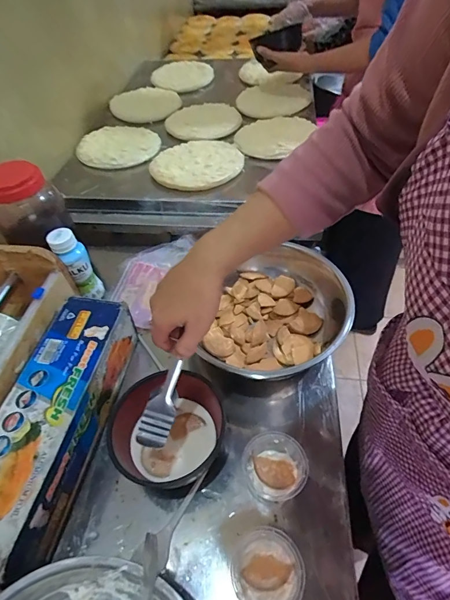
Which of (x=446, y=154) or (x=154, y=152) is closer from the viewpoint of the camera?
(x=446, y=154)

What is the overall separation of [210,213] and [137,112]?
0.54 meters

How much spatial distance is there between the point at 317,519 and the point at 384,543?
0.18 meters

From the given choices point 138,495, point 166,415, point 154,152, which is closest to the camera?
point 166,415

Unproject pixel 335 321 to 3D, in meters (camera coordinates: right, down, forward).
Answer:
(0.181, 0.035, 0.596)

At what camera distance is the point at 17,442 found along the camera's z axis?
413mm

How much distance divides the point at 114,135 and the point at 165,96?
356mm

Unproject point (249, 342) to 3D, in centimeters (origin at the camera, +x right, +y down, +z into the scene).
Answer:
(4.0, 6.9, 58.7)

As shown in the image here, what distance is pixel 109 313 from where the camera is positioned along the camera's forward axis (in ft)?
1.76

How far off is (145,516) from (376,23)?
1087 mm

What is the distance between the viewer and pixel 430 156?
206 mm

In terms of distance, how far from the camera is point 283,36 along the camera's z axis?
970 mm

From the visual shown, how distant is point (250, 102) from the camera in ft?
3.51

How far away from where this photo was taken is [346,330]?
49.9 cm

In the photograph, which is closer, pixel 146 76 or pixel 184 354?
pixel 184 354

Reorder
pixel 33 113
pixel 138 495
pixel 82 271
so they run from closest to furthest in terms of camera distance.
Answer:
pixel 138 495 → pixel 82 271 → pixel 33 113

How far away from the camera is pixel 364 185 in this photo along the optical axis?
362 millimetres

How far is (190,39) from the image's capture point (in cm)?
191.6

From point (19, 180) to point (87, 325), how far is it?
0.857 feet

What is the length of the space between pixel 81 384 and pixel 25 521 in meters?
0.15

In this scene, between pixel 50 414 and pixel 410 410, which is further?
pixel 50 414

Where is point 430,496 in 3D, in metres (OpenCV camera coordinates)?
(0.216, 0.207, 0.382)

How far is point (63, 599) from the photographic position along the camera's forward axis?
1.210 ft
